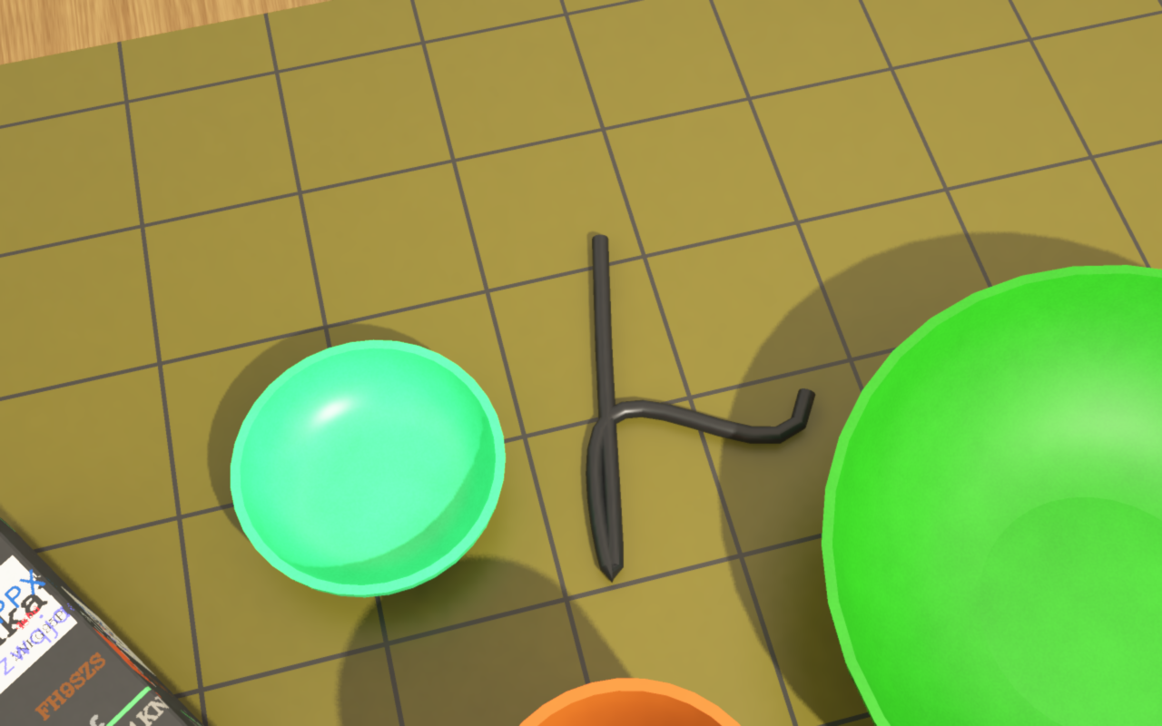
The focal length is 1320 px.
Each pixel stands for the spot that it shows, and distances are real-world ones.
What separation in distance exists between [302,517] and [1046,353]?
246 mm

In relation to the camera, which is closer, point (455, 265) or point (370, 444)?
point (370, 444)

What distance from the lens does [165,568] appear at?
1.391ft

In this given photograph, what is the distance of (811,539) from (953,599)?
48 millimetres

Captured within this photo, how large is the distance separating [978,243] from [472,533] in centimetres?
21.5

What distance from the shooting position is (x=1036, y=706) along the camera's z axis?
400 mm

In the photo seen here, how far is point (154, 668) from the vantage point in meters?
0.41

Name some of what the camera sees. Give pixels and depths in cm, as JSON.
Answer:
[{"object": "bowl", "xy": [368, 468], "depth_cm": 43.5}]

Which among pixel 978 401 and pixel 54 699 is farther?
pixel 978 401

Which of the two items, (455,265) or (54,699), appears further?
(455,265)

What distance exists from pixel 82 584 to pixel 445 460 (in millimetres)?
122

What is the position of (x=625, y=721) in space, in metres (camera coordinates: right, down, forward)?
(0.012, 0.096, 0.352)

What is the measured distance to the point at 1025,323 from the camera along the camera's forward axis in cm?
42.0

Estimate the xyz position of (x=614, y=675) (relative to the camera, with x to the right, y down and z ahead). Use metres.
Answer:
(0.010, 0.097, 0.409)

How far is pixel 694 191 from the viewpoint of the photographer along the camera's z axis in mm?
488

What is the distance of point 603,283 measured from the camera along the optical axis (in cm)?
46.4

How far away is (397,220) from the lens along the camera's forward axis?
19.02 inches

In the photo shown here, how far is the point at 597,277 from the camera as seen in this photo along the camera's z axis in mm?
466
